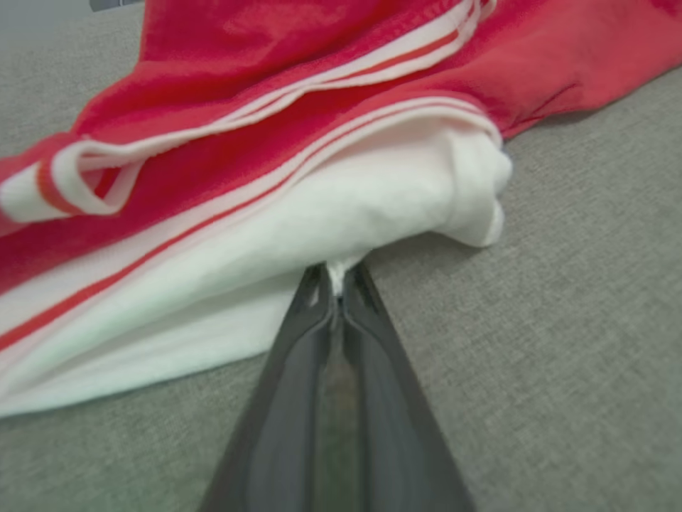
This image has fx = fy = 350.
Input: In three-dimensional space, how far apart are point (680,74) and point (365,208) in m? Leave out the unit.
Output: 0.205
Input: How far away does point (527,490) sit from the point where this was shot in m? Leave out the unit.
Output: 0.076
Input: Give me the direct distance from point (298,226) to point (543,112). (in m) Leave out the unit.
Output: 0.106
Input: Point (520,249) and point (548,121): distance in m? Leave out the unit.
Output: 0.066
